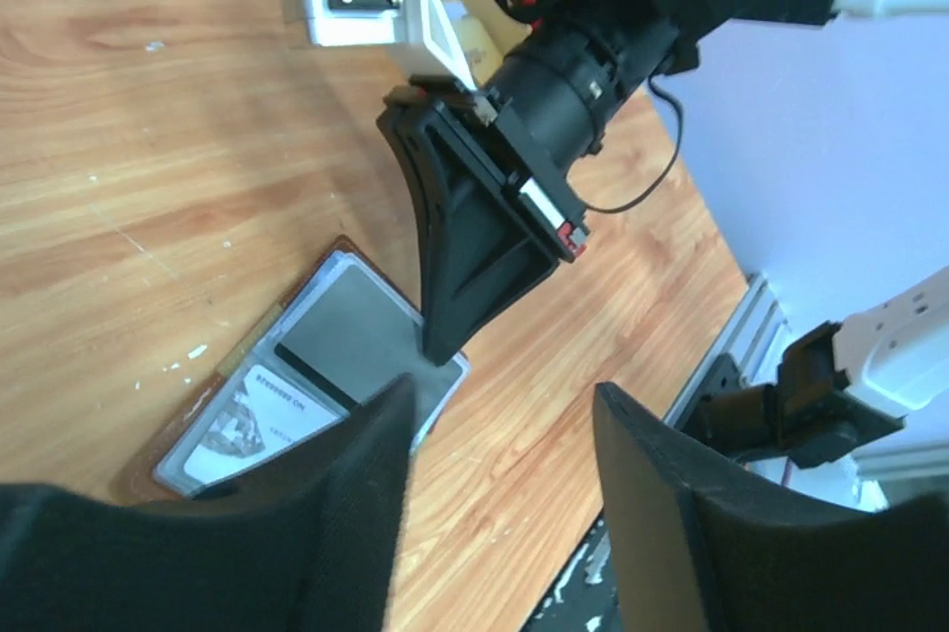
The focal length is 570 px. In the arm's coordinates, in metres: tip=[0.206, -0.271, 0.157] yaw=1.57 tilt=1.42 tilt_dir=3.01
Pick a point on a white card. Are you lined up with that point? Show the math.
White card: pixel (270, 415)
Where the gripper would land, going straight down: (283, 482)
Gap right in the image ≈ -0.016 m
Gap up in the image ≈ 0.024 m
Image right, in the arm's axes = (cos(yaw), sin(yaw)) = (cos(1.57), sin(1.57)) = (0.001, 1.000)
Image up, in the arm's axes = (-sin(yaw), cos(yaw)) = (-1.000, 0.001)
Move = gap right × image right + gap up × image up = -0.016 × (0.001, 1.000) + 0.024 × (-1.000, 0.001) = (-0.024, -0.016) m
New position = tip + move = (0.206, -0.271) + (-0.024, -0.016) = (0.182, -0.287) m
Length of the move = √((-0.024)² + (-0.016)²) = 0.029 m
Lined up (within 0.02 m)? 0.029 ≥ 0.02, so no
